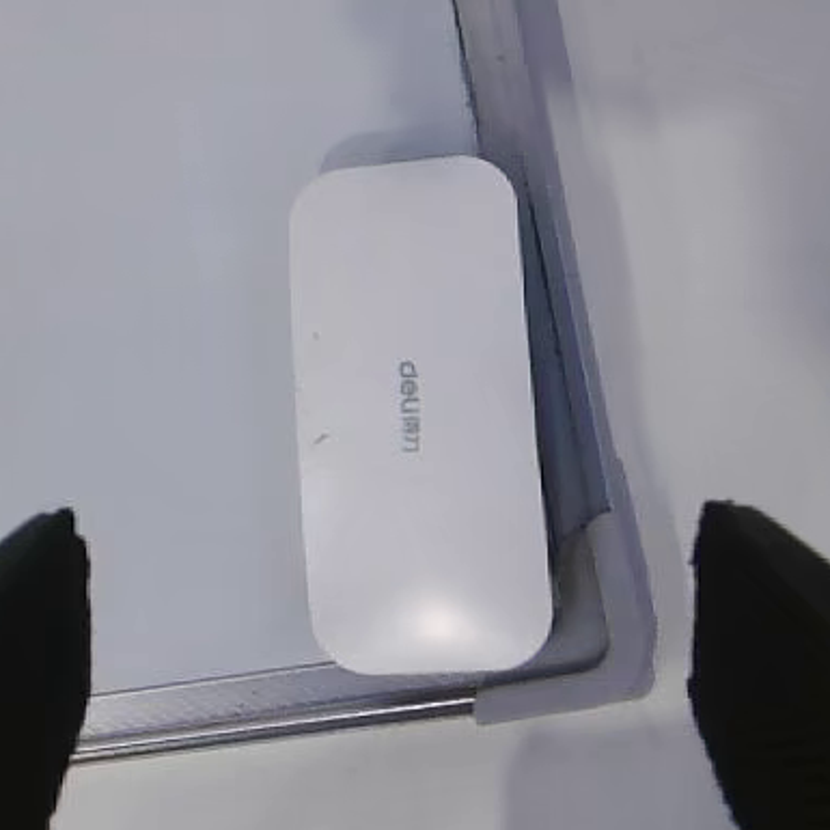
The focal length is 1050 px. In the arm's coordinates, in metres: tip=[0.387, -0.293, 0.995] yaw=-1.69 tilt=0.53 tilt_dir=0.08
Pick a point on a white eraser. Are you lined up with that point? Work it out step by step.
White eraser: at (410, 415)
Going straight down, the gripper lands at: (442, 506)
Offset right in the picture ≈ -0.009 m
Offset up in the picture ≈ 0.023 m
Picture right, in the arm's axes = (cos(yaw), sin(yaw)) = (cos(-1.69), sin(-1.69)) = (-0.119, -0.993)
Picture up, in the arm's axes = (-sin(yaw), cos(yaw)) = (0.993, -0.119)
Move = offset right × picture right + offset up × picture up = -0.009 × (-0.119, -0.993) + 0.023 × (0.993, -0.119) = (0.024, 0.006) m
New position = tip + move = (0.387, -0.293) + (0.024, 0.006) = (0.411, -0.287) m
Distance to move = √(0.024² + 0.006²) = 0.025 m
Lined up (within 0.02 m)? 0.025 ≥ 0.02, so no
